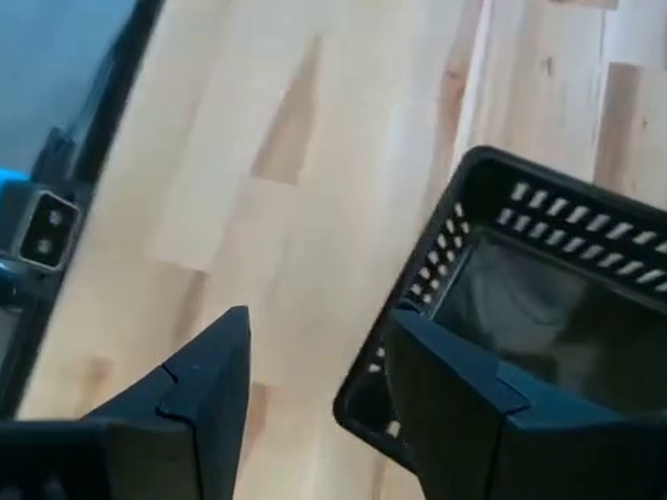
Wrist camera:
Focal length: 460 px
Projected onto the approach axis, the distance from the fingertips to the black basket located at (642, 253) comes to 5 inches.
Horizontally, the black basket located at (642, 253) is offset from the gripper to the right.
